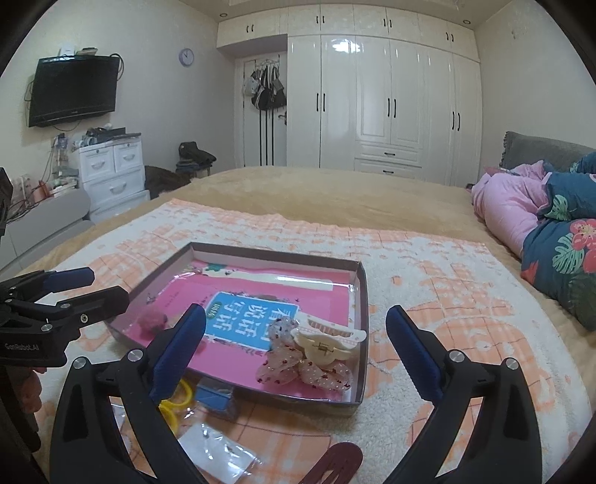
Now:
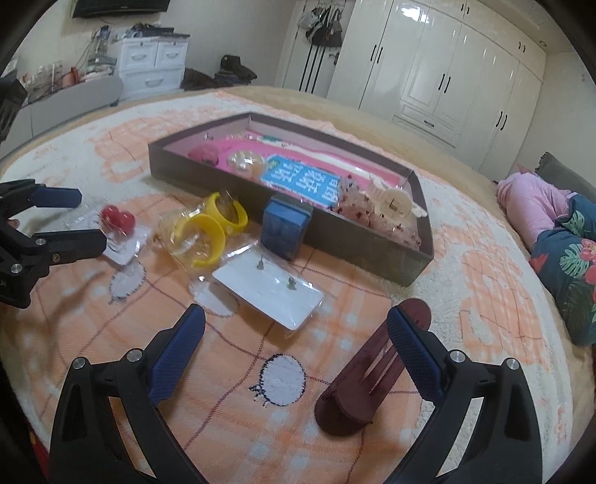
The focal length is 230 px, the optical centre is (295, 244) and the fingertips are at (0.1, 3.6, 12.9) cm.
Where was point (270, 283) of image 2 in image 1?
[212, 451]
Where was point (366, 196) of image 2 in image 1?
[295, 339]
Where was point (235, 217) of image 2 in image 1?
[183, 393]
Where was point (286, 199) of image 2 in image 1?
[209, 385]
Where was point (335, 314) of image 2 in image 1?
[272, 463]
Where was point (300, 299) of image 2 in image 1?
[236, 462]
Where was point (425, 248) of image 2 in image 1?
[356, 388]
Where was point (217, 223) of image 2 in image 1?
[166, 409]
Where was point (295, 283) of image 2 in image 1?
[232, 449]
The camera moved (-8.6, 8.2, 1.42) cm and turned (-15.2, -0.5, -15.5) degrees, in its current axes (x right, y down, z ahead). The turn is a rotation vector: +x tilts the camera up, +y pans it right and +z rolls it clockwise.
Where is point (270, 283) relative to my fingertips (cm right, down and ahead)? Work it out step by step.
In image 1: (212, 451)
Lens distortion: too large to triangulate
Estimated depth ≈ 13.9 cm
Right of the camera = (x − centre x) × depth ÷ focal length = (270 − 295) × 13.9 ÷ 230 = -1.5 cm
Down from the camera = (y − centre y) × depth ÷ focal length = (283 − 244) × 13.9 ÷ 230 = 2.4 cm
From the fingertips = (right, down, depth) − fingertips = (-1.5, 2.4, 13.9) − (0.1, 3.6, 12.9) = (-1.6, -1.2, 1.0) cm
Between the fingers? maybe
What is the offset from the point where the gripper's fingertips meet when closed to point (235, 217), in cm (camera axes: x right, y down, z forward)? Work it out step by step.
In image 1: (183, 393)
Lens distortion: too large to triangulate
Estimated depth ≈ 17.6 cm
Right of the camera ≈ -4.7 cm
Down from the camera ≈ -2.2 cm
From the fingertips = (right, down, depth) − fingertips = (-4.7, -2.2, 17.6) − (0.1, 3.6, 12.9) = (-4.8, -5.8, 4.7) cm
Between the fingers? no
